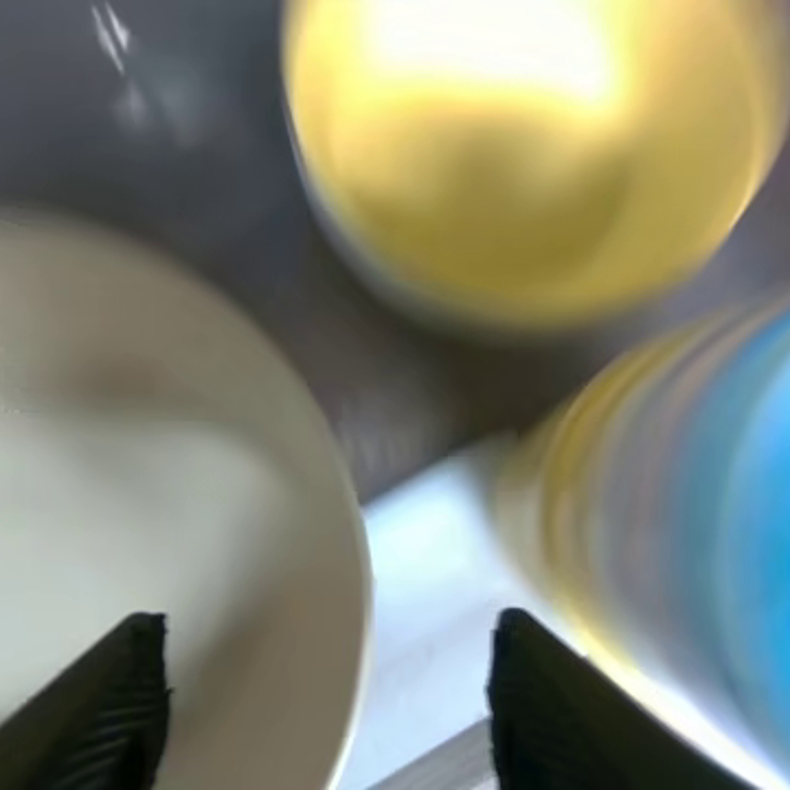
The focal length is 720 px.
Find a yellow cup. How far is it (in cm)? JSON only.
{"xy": [538, 134], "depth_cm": 23.0}
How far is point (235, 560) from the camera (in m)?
0.225
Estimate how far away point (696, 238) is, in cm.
17.9
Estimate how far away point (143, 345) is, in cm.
23.2
